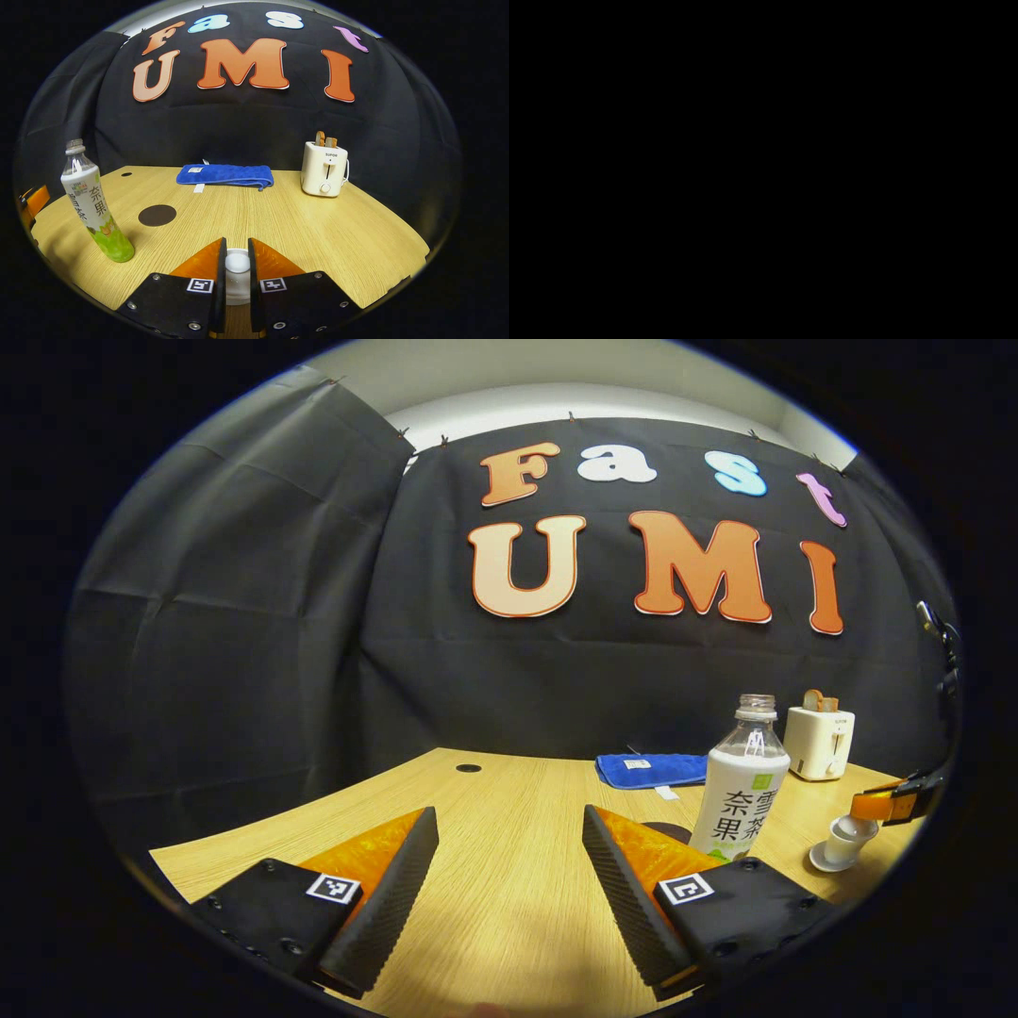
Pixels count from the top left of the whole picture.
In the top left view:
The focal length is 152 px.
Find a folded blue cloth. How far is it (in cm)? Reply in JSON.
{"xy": [224, 174], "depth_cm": 55.3}
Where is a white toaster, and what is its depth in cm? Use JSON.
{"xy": [324, 168], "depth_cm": 39.5}
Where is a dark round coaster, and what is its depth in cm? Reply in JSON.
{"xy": [157, 214], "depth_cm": 32.0}
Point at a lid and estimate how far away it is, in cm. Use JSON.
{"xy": [237, 261], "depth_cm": 11.6}
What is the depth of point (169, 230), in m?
0.273
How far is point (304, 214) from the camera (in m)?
0.335
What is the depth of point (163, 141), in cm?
67.4
